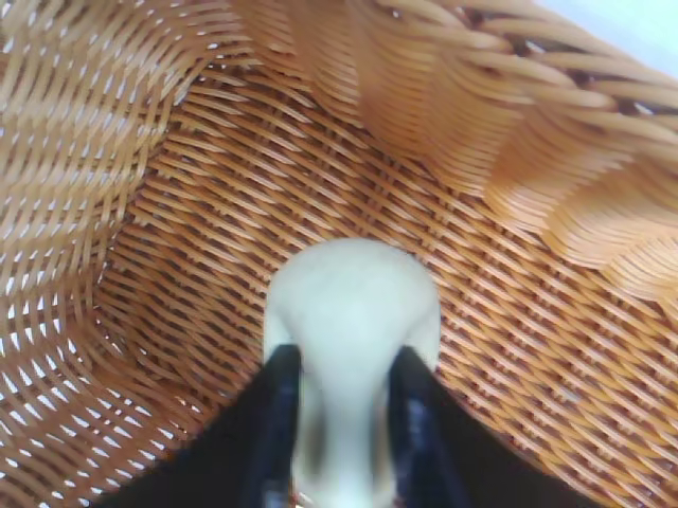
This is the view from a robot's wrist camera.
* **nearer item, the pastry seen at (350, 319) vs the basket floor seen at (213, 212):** the pastry
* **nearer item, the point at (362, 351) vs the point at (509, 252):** the point at (362, 351)
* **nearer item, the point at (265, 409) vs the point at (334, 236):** the point at (265, 409)
